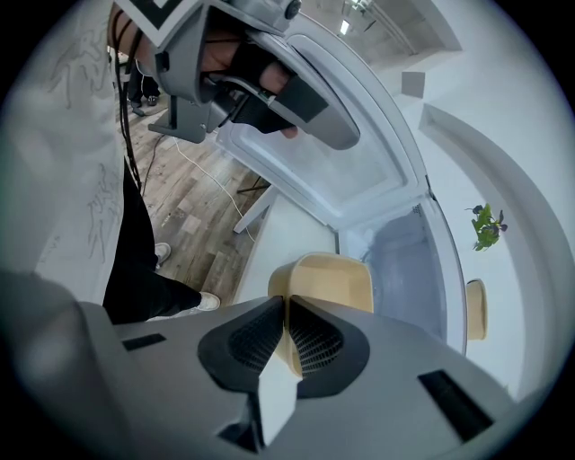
what depth is the spot at (369, 245) at
A rough figure will do.
Roughly 39cm.
Please report the distance between the lens and the spot at (194, 233). A rough figure will do.
Roughly 80cm.
What's the distance to the spot at (310, 106) from the camera position? A rough figure will do.
Roughly 7cm.
What is the depth value of the spot at (236, 220)? A rough figure will do.
Roughly 101cm.
